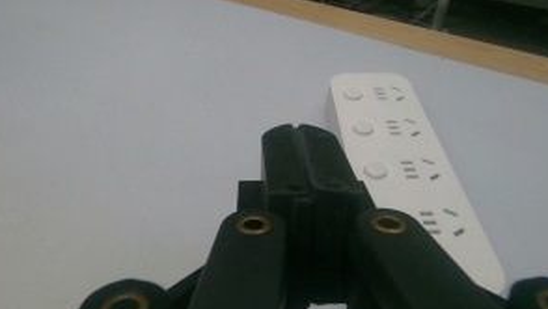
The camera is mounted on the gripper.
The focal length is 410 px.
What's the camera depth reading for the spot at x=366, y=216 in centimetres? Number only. 7.4
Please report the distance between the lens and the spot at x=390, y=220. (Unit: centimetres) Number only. 7.3
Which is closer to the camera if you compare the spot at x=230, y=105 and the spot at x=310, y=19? spot at x=230, y=105
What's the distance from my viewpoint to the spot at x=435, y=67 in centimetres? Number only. 41.9
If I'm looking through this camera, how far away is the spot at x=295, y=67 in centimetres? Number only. 41.2
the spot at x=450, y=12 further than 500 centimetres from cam Nope
